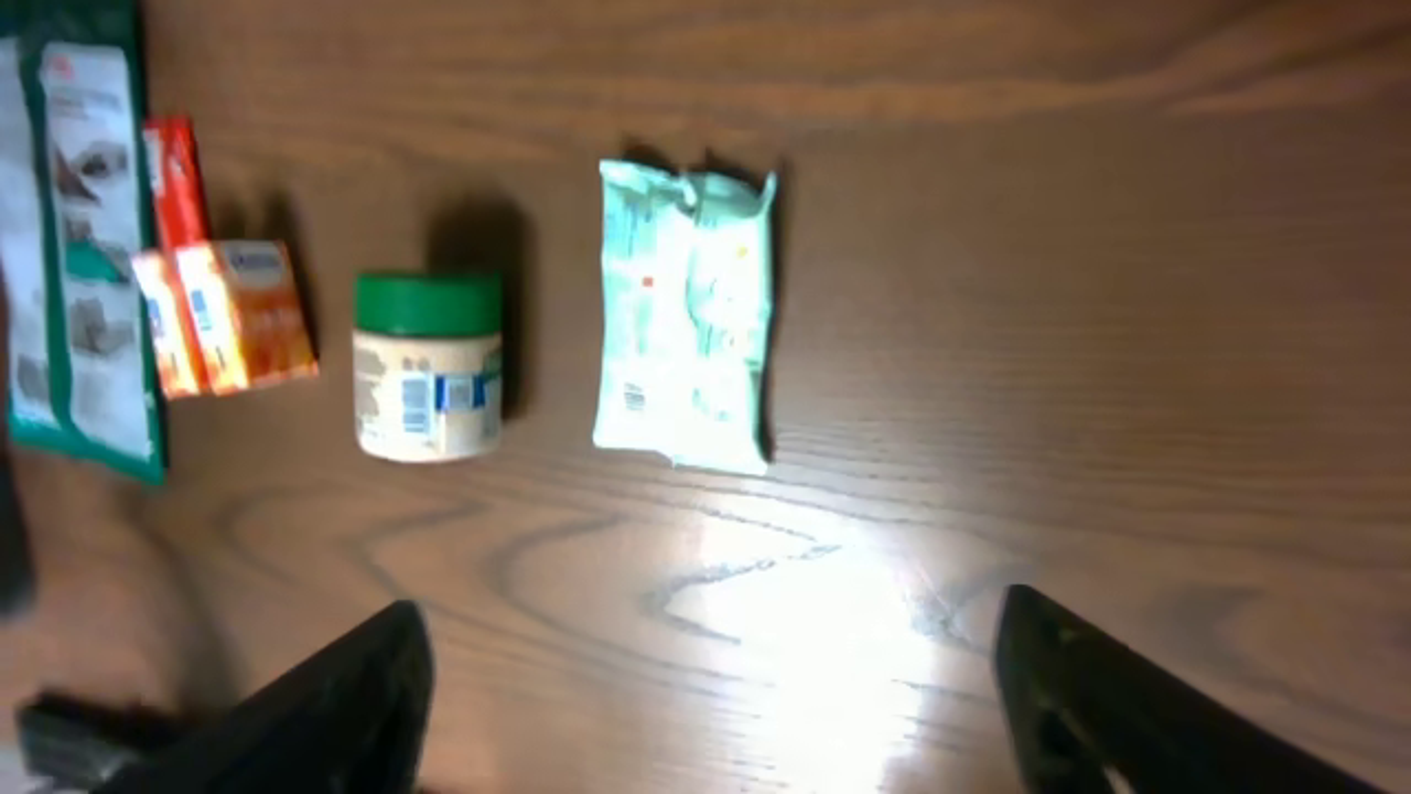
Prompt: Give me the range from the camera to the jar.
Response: around 12.2 inches

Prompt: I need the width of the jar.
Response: around 2.5 inches

